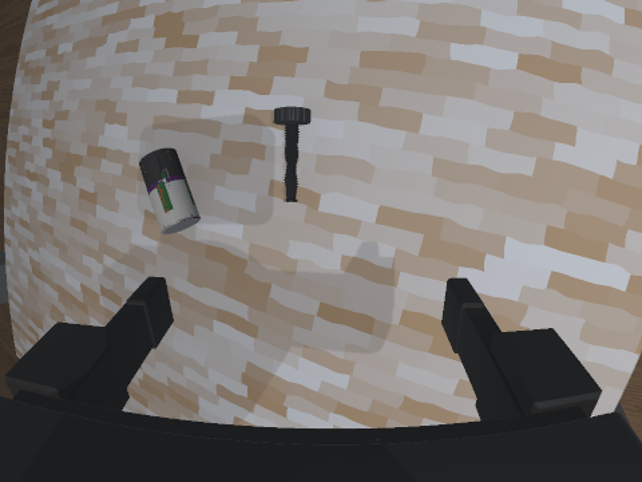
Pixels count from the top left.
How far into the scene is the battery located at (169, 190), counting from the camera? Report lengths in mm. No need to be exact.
281 mm

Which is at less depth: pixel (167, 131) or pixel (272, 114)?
Pixel (272, 114)

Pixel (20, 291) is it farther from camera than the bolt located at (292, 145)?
Yes

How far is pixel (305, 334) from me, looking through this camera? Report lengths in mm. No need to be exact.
280 mm

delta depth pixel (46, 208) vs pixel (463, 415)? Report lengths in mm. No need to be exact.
188 mm

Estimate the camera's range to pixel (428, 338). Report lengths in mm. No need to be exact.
241 mm

